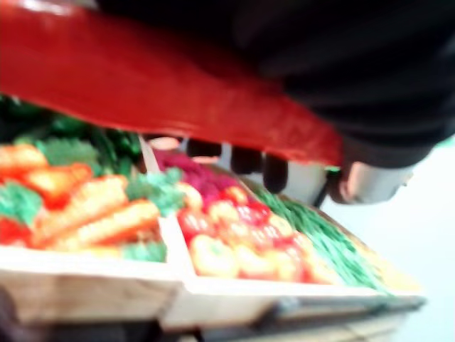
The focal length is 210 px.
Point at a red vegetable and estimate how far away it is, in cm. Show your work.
Position in the image: (178, 93)
Endpoints: (155, 132), (183, 41)
Span in pixels = √((183 − 155)² + (132 − 41)²) = 95 px
Physical span ≈ 3.1 cm
Depth = focal length × physical span ÷ span in pixels = 210 × 3.1 ÷ 95 = 6.9 cm
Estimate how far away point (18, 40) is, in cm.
5.5
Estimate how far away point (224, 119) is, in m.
0.083
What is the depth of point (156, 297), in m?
0.121
